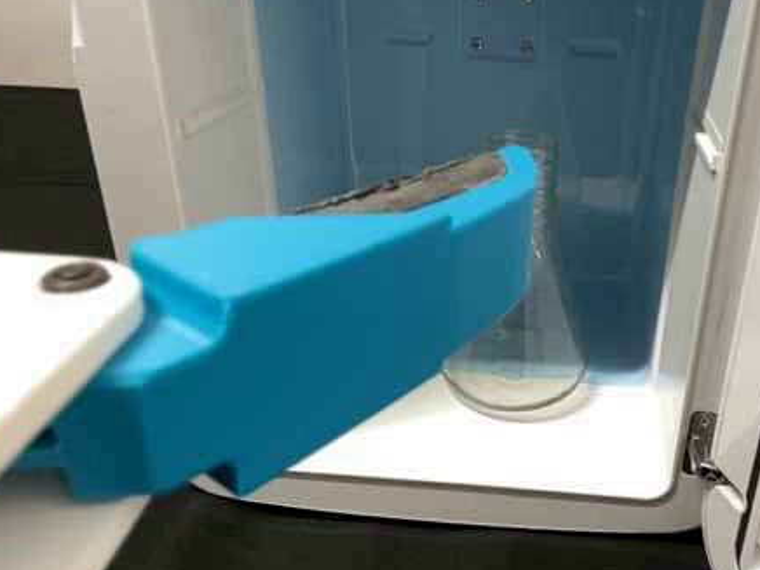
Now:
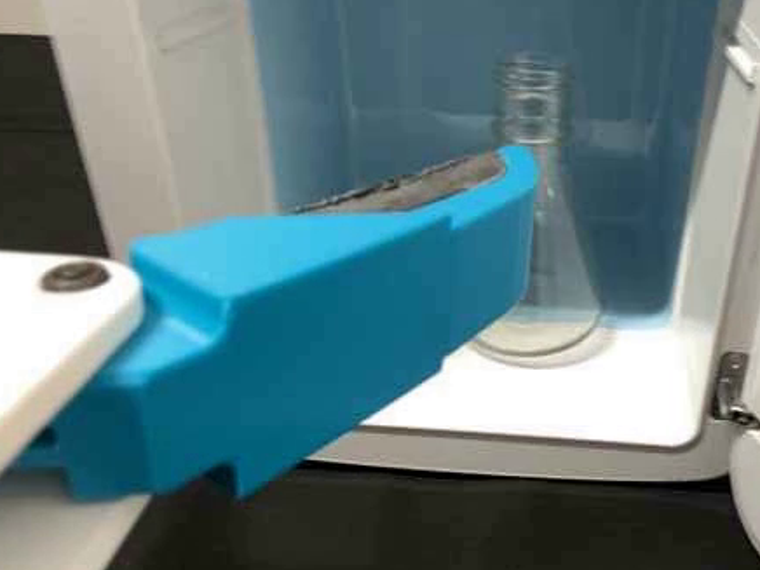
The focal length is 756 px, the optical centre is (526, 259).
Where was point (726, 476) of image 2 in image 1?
[697, 530]
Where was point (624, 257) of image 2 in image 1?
[610, 314]
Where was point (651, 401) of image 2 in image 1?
[629, 455]
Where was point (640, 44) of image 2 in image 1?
[625, 116]
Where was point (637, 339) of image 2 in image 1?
[617, 395]
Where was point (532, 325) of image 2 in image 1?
[519, 380]
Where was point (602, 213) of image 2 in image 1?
[590, 271]
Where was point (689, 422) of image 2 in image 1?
[664, 476]
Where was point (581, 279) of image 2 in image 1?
[565, 335]
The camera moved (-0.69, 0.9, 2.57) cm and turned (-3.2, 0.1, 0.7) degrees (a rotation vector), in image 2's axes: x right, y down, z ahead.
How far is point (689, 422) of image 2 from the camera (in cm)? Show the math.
Match in image 1: (664, 476)
Lens distortion: small
With the camera's turn undone = (664, 476) rotated by (3.2, -0.1, -0.7) degrees = (663, 429)
Parallax in x = 663 - 689 = -26 px
Pixels from centre = 663 - 526 = 137 px
Depth = (focal length · move right - pixels from centre · move ahead) / parallax = (756 · (-0.69) - 137 · 2.57) / (-26) = (-521.64 - 352.09) / (-26) = -873.73 / (-26) = 33.6 cm
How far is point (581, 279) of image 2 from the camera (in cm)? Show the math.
Match in image 1: (565, 335)
Lens distortion: small
With the camera's turn undone = (565, 335) rotated by (3.2, -0.1, -0.7) degrees = (564, 292)
Parallax in x = 564 - 581 = -17 px
Pixels from centre = 564 - 526 = 38 px
Depth = (focal length · move right - pixels from centre · move ahead) / parallax = (756 · (-0.69) - 38 · 2.57) / (-17) = (-521.64 - 97.66) / (-17) = -619.3 / (-17) = 36.4 cm
